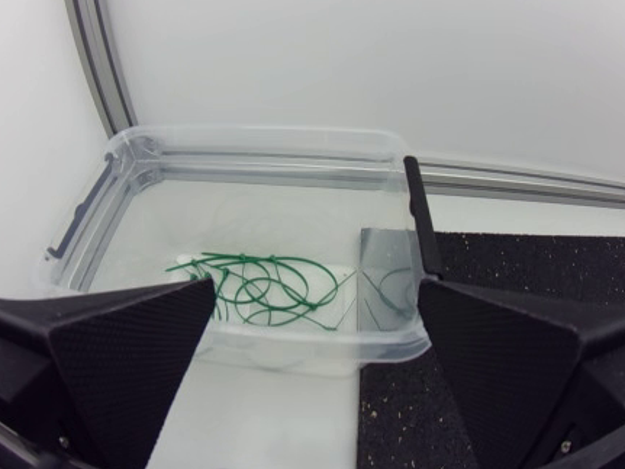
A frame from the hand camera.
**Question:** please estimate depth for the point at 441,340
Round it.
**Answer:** around 9 cm

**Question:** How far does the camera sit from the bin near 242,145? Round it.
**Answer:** around 28 cm

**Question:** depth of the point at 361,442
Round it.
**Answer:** around 26 cm

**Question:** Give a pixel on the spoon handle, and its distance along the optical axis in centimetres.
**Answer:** not in view

